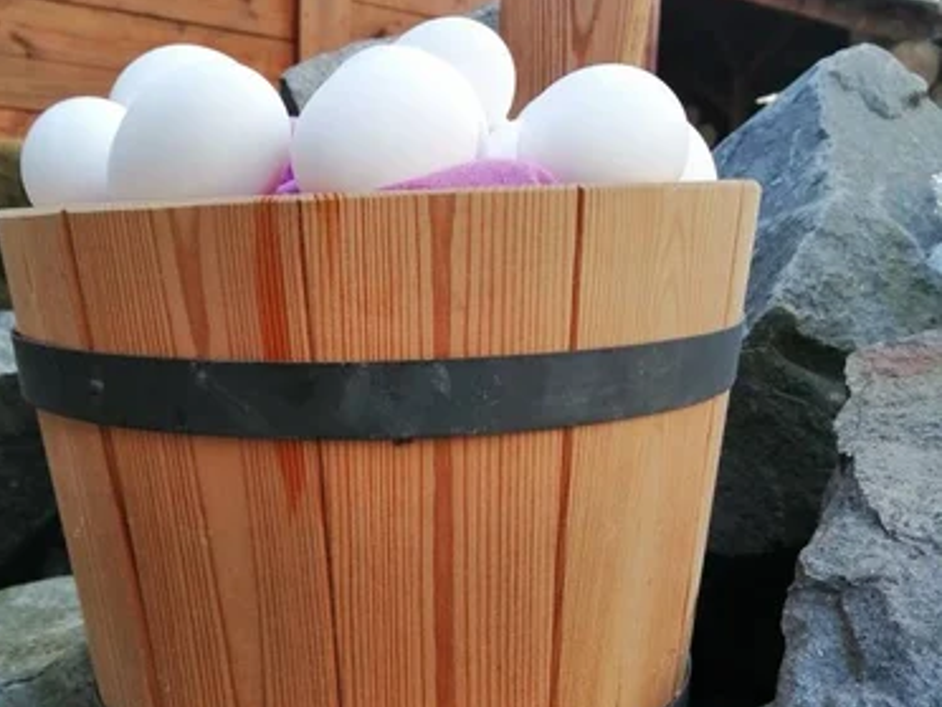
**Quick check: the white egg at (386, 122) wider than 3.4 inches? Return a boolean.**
False

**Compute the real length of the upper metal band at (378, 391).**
8 inches

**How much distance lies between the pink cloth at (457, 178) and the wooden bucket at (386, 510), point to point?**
4 inches

